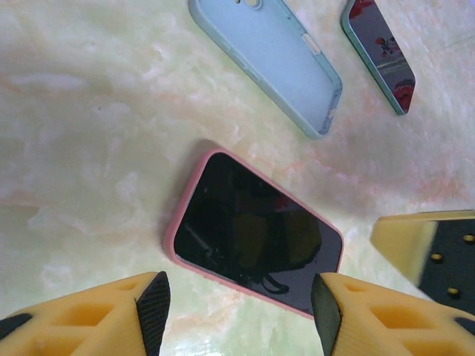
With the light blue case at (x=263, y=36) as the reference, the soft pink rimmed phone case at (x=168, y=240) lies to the left in the picture.
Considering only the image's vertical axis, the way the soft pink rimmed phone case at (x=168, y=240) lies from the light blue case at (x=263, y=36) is down.
